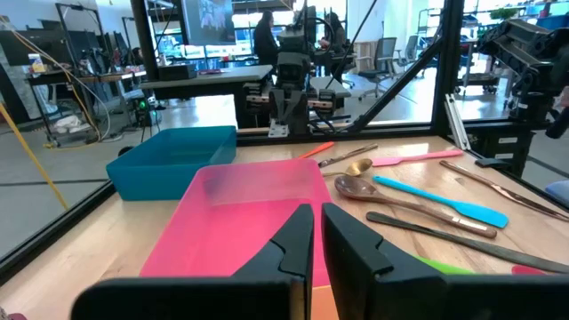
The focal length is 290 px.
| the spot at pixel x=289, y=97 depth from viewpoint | 0.547 m |
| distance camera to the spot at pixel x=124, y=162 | 0.539 m |
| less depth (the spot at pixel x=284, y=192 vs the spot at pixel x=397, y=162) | the spot at pixel x=284, y=192 |
